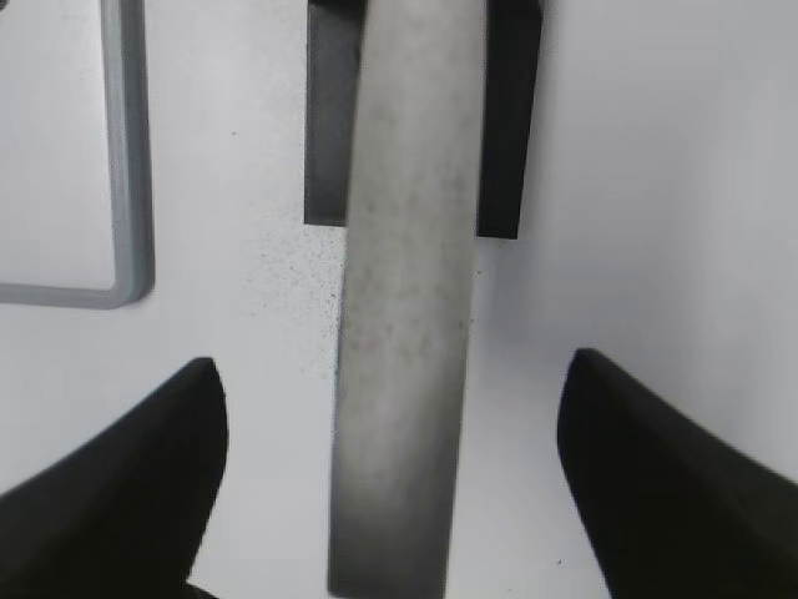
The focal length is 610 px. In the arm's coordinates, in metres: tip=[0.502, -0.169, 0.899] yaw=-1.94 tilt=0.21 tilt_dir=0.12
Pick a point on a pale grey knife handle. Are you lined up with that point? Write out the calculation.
Pale grey knife handle: pixel (399, 376)
Spot straight below the gripper: (395, 405)
Offset right in the image ≈ 0.003 m
Offset up in the image ≈ 0.017 m
Image right, in the arm's axes = (cos(yaw), sin(yaw)) = (cos(-1.94), sin(-1.94)) = (-0.361, -0.933)
Image up, in the arm's axes = (-sin(yaw), cos(yaw)) = (0.933, -0.361)
Move = offset right · image right + offset up · image up = 0.003 · (-0.361, -0.933) + 0.017 · (0.933, -0.361) = (0.015, -0.009) m
Goal = tip + move = (0.502, -0.169) + (0.015, -0.009) = (0.517, -0.178) m
Length of the move = √(0.015² + (-0.009)²) = 0.017 m
Lined up (within 0.02 m)? 0.017 < 0.02, so yes
